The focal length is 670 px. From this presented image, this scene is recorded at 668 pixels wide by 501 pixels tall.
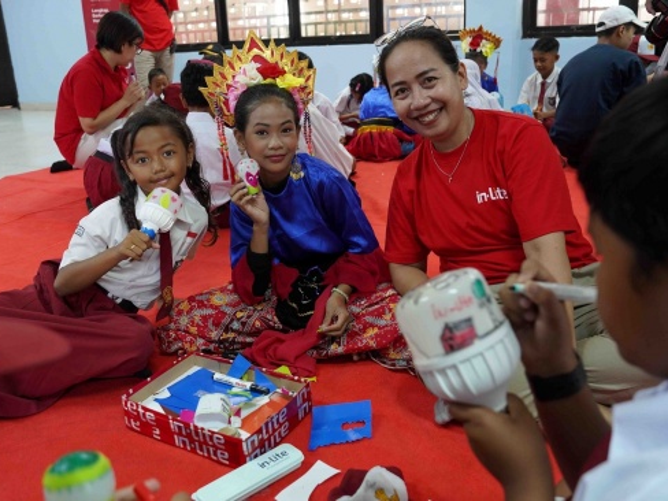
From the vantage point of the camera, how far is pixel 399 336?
2.01 metres

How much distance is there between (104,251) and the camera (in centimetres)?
193

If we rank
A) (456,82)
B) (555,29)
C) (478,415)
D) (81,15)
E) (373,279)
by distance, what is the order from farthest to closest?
1. (81,15)
2. (555,29)
3. (373,279)
4. (456,82)
5. (478,415)

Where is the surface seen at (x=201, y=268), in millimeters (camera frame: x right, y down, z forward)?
(-586, 82, 2974)

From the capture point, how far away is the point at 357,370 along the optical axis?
6.61 ft

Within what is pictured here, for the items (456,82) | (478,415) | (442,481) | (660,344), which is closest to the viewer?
(660,344)

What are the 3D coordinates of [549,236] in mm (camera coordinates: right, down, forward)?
(505, -34, 1595)

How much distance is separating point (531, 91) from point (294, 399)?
16.1 feet

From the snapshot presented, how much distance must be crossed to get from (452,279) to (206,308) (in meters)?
1.56

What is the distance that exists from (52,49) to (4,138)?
295 cm

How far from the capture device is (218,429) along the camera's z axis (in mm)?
1608

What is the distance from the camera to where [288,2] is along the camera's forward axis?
8.14 m

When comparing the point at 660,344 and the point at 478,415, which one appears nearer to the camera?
the point at 660,344

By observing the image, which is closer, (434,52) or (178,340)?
(434,52)

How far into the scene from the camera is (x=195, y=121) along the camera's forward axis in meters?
3.35

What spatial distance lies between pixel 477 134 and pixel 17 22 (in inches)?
379

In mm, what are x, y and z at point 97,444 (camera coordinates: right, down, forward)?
(-599, 491, 1694)

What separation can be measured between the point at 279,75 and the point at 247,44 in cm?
23

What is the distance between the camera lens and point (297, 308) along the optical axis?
2.15m

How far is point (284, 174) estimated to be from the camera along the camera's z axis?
216cm

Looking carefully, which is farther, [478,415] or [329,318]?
[329,318]

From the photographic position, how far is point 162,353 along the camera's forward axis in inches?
87.2

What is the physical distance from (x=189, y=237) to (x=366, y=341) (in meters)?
0.65
